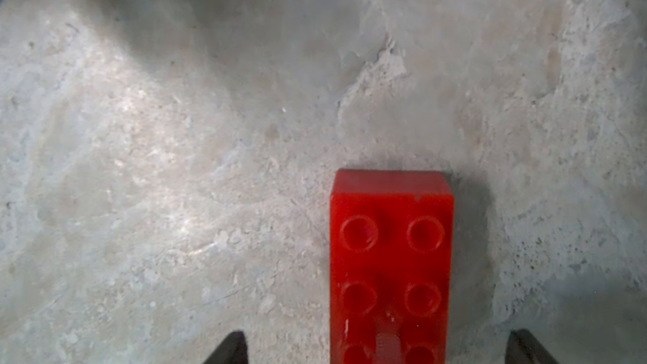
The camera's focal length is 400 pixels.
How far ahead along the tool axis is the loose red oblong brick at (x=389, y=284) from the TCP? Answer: about 0.013m
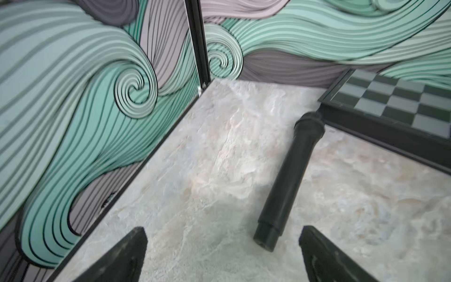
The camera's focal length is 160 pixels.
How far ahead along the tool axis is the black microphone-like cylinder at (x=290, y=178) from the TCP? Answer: about 0.116m
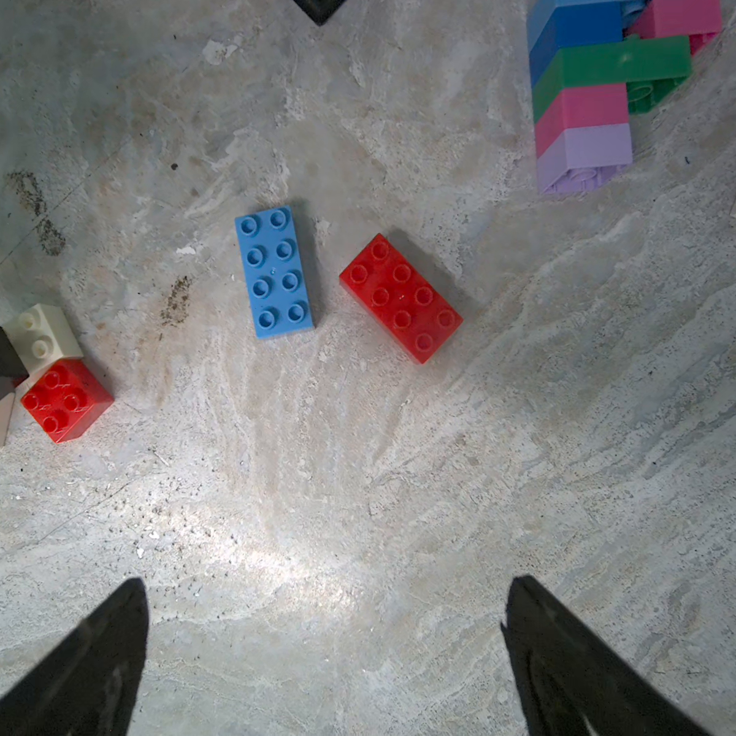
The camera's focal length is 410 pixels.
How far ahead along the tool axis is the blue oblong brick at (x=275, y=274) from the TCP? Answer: about 0.156m
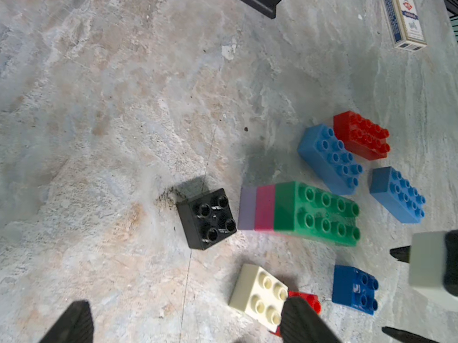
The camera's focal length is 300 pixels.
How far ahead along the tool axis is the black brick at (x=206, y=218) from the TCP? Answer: about 0.100m
